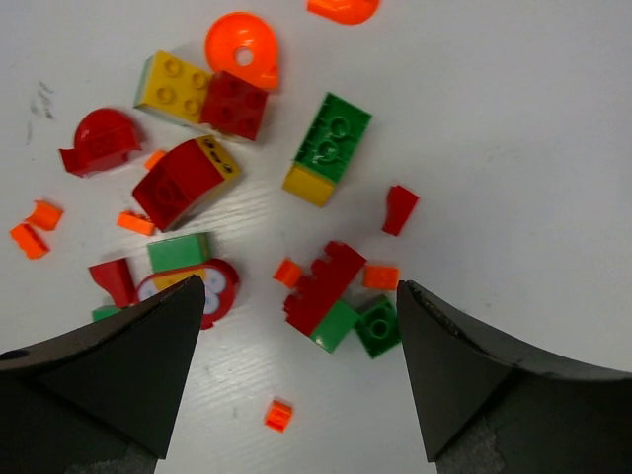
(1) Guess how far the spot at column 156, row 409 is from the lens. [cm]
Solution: 10.7 centimeters
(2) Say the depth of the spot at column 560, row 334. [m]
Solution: 0.298 meters
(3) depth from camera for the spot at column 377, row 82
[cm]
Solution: 27.5 centimeters
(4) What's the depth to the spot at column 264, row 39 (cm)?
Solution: 25.2 centimeters
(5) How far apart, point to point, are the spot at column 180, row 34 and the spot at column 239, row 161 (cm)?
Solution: 9.5 centimeters
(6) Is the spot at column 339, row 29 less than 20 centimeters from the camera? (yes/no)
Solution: no
